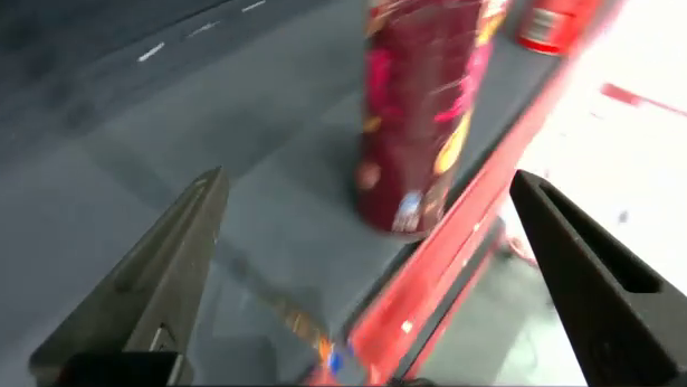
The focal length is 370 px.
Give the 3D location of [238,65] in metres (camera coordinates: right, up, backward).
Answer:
(-0.116, 0.141, -0.407)

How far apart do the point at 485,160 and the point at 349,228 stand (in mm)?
139

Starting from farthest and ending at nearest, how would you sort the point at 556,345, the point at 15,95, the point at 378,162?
the point at 556,345 > the point at 15,95 > the point at 378,162

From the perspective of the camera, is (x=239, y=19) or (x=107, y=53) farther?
(x=239, y=19)

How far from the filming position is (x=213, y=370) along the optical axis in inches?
8.06

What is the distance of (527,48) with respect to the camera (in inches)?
17.10

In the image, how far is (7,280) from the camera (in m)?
0.242

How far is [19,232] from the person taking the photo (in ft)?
0.874

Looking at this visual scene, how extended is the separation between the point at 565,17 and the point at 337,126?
281 mm

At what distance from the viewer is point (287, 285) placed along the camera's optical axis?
239 millimetres

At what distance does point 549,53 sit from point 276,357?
1.427 feet

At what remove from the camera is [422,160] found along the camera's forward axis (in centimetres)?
21.0

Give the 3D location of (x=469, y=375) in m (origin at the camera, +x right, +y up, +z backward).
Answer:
(0.378, -0.544, -1.081)

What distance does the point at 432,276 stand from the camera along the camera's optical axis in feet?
0.896

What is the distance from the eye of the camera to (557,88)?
40.3 cm

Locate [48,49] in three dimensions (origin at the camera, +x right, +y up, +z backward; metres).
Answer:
(-0.235, 0.114, -0.294)

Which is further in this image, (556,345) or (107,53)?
(556,345)

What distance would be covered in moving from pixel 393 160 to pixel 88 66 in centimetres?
28.6

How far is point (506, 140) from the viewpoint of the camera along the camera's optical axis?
33.1 cm

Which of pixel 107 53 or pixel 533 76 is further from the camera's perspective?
pixel 533 76

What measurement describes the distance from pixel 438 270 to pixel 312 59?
0.272 metres

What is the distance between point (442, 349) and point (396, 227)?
1.003 m

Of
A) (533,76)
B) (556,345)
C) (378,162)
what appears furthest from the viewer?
(556,345)
